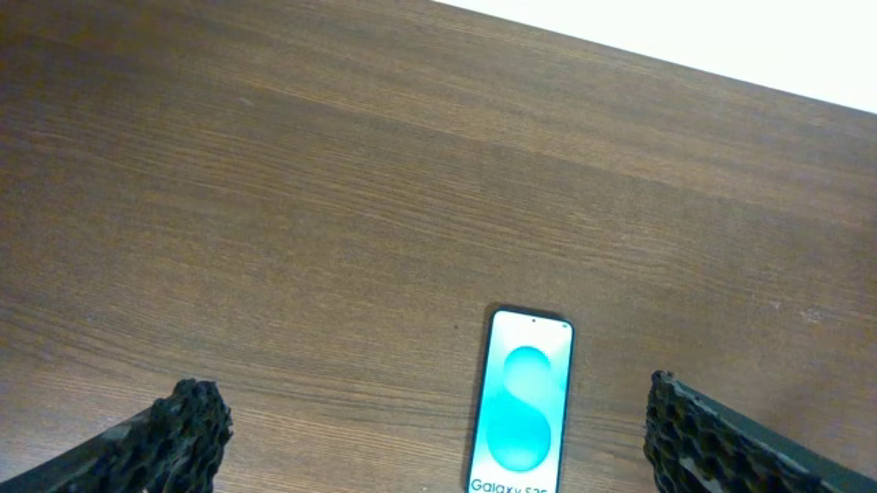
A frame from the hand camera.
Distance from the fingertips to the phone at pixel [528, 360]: 12.1 inches.
